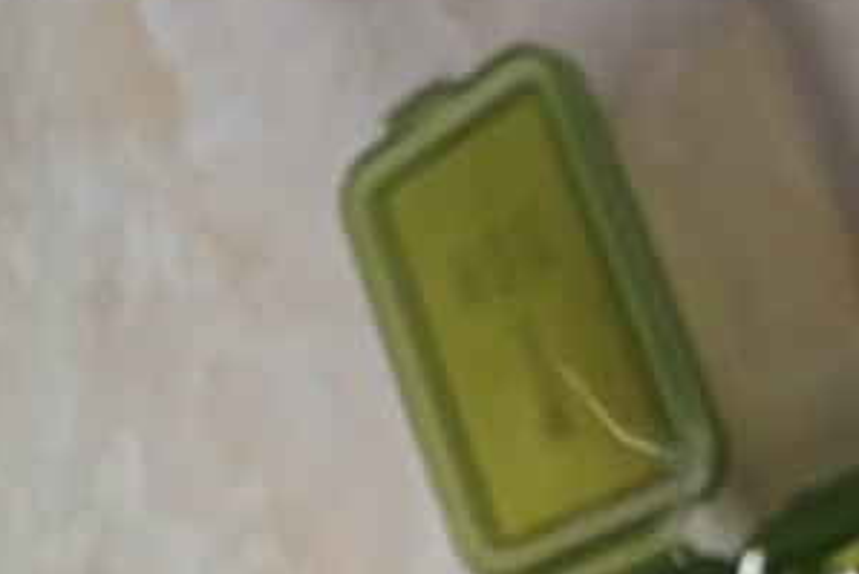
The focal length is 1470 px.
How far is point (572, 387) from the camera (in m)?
0.117
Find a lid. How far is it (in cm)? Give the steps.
Position in the image: (531, 327)
Edges: (441, 85), (608, 543)
Size in the image = sqrt((608 - 441)^2 + (543 - 85)^2) = 487 px
True size: about 4.1 cm
Depth = focal length * true size / size in the image = 1470 * 4.1 / 487 = 12.4 cm
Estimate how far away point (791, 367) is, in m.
0.128
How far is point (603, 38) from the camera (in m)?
0.145
